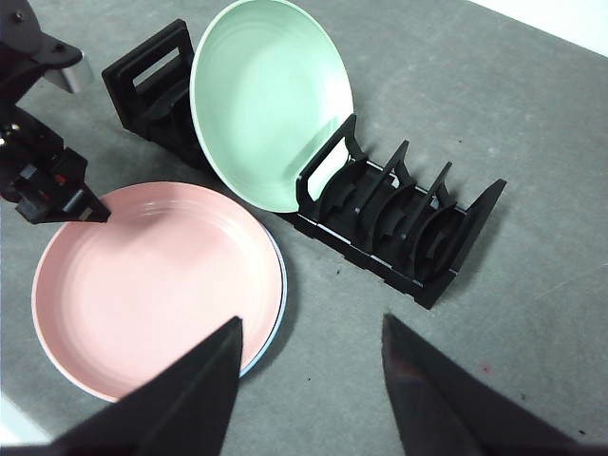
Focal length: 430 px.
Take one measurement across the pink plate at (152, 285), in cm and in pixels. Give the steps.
True size ≈ 20.9 cm
Opposite edges: (33, 310), (283, 262)
Size in pixels = √((283 − 33)² + (310 − 262)²) = 255 px
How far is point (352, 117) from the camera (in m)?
0.44
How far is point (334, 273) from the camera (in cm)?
43.0
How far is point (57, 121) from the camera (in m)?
0.51
